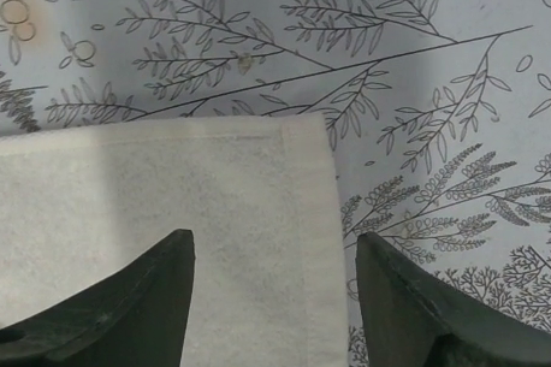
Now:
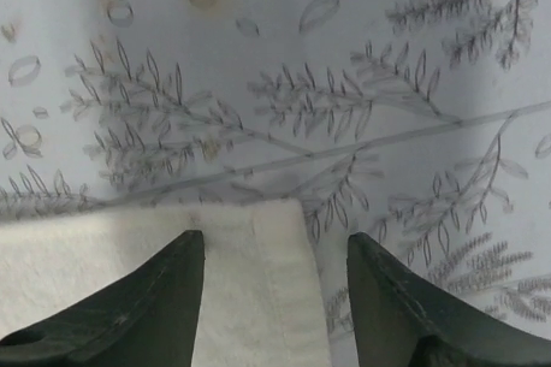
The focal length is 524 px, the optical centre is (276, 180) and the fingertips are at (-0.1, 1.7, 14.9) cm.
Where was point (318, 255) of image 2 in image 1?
[336, 162]
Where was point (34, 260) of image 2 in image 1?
[78, 168]
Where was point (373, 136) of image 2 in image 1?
[383, 53]
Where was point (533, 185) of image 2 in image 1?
[515, 99]
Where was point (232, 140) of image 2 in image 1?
[265, 54]
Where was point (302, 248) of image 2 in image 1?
[322, 154]
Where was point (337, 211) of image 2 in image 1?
[352, 121]
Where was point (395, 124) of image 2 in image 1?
[401, 43]
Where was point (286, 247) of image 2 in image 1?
[309, 153]
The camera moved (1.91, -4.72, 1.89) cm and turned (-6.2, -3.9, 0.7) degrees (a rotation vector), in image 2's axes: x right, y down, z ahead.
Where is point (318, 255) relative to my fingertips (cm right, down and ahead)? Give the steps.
Same point in image 1: (336, 162)
Lens distortion: small
Without the rotation = (336, 162) rotated by (6.2, 3.9, -0.7) degrees = (373, 103)
Shift in y = 103 - 255 = -152 px
Pixels from centre = 103 - 180 = -77 px
Depth = (focal length · move down - pixels from centre · move ahead) / shift = (524 · (-4.72) - (-77) · 1.89) / (-152) = (-2473.28 - (-145.53)) / (-152) = -2327.75 / (-152) = 15.3 cm
Right of the camera = (x - centre x) · depth / focal length = (318 - 276) · 15.3 / 524 = 1.2 cm
Down from the camera = (y - centre y) · depth / focal length = (255 - 180) · 15.3 / 524 = 2.2 cm
From the fingertips = (right, down, depth) - fingertips = (1.2, 2.2, 15.3) - (-0.1, 1.7, 14.9) = (1.3, 0.5, 0.4) cm
Between the fingers? yes
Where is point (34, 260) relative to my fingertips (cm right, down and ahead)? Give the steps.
Same point in image 1: (78, 168)
Lens distortion: small
Without the rotation = (78, 168) rotated by (6.2, 3.9, -0.7) degrees = (116, 114)
Shift in y = 114 - 260 = -146 px
Pixels from centre = 114 - 180 = -66 px
Depth = (focal length · move down - pixels from centre · move ahead) / shift = (524 · (-4.72) - (-66) · 1.89) / (-146) = (-2473.28 - (-124.74)) / (-146) = -2348.54 / (-146) = 16.1 cm
Right of the camera = (x - centre x) · depth / focal length = (34 - 276) · 16.1 / 524 = -7.4 cm
Down from the camera = (y - centre y) · depth / focal length = (260 - 180) · 16.1 / 524 = 2.5 cm
From the fingertips = (right, down, depth) - fingertips = (-7.4, 2.5, 16.1) - (-0.1, 1.7, 14.9) = (-7.3, 0.8, 1.2) cm
Between the fingers? no
